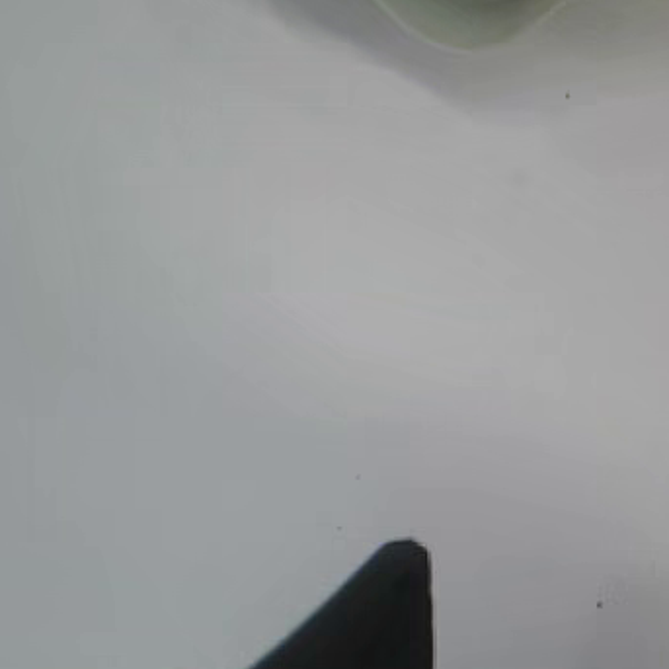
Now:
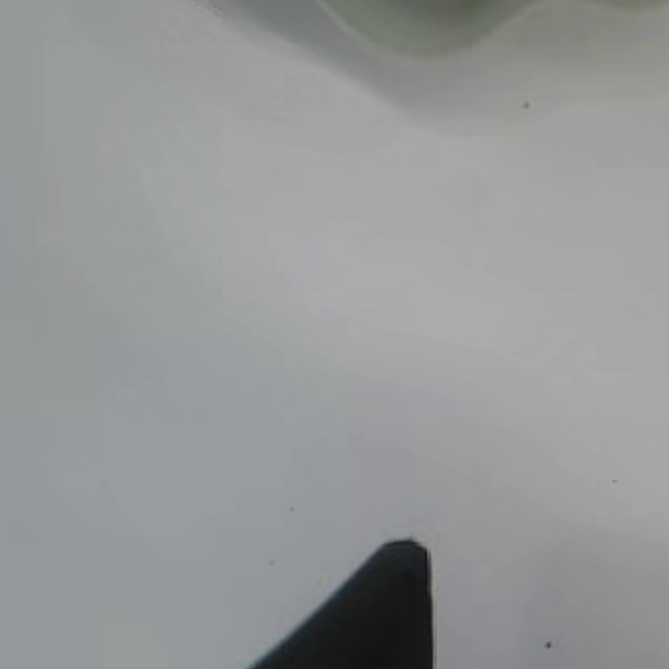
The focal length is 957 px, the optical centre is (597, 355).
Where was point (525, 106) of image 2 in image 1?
[566, 95]
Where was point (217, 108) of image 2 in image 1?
[283, 106]
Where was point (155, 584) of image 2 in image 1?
[235, 545]
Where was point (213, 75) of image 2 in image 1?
[279, 75]
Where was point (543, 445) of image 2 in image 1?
[590, 413]
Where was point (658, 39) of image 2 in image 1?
out of view
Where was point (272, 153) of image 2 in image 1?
[333, 146]
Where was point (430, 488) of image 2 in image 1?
[485, 455]
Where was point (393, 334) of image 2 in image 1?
[447, 311]
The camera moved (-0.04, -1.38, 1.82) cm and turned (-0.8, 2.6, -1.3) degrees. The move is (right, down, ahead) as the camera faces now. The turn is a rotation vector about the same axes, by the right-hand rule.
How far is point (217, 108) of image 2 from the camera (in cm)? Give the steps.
In image 1: (283, 106)
Lens distortion: small
With the camera's turn undone = (283, 106) rotated by (0.8, -2.6, 1.3) degrees = (239, 80)
Disparity in y = 80 - 108 = -28 px
Pixels from centre = 80 - 355 = -275 px
Depth = (focal length × move down - pixels from centre × move ahead) / disparity = (957 × (-1.38) - (-275) × 1.82) / (-28) = (-1320.66 - (-500.5)) / (-28) = -820.16 / (-28) = 29.3 cm
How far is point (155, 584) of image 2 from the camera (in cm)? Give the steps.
In image 1: (235, 545)
Lens distortion: small
With the camera's turn undone = (235, 545) rotated by (0.8, -2.6, 1.3) degrees = (181, 526)
Disparity in y = 526 - 584 = -58 px
Pixels from centre = 526 - 355 = 171 px
Depth = (focal length × move down - pixels from centre × move ahead) / disparity = (957 × (-1.38) - 171 × 1.82) / (-58) = (-1320.66 - 311.22) / (-58) = -1631.88 / (-58) = 28.1 cm
